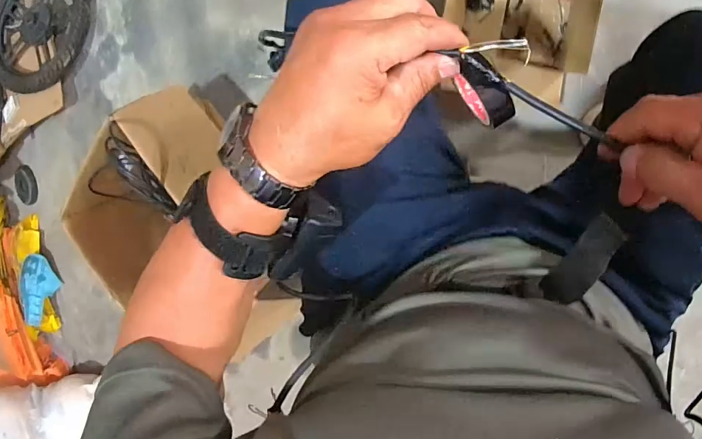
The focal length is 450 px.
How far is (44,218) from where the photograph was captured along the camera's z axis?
4.448 feet

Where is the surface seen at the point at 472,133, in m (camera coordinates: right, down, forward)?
(0.221, -0.155, 0.796)

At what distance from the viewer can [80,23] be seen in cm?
96.7

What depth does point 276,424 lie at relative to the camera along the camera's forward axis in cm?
25.1

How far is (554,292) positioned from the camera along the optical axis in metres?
0.32

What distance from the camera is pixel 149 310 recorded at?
299 mm

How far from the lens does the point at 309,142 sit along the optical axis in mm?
236

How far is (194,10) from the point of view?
2.993 ft

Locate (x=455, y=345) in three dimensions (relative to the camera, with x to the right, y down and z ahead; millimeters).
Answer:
(65, 81, 275)

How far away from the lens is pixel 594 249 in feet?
1.03

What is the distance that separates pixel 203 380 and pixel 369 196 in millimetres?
211

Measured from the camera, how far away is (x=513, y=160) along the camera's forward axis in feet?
2.60

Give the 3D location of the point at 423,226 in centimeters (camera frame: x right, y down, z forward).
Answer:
(6.5, 0.6, 40.5)

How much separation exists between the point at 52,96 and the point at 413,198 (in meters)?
1.17
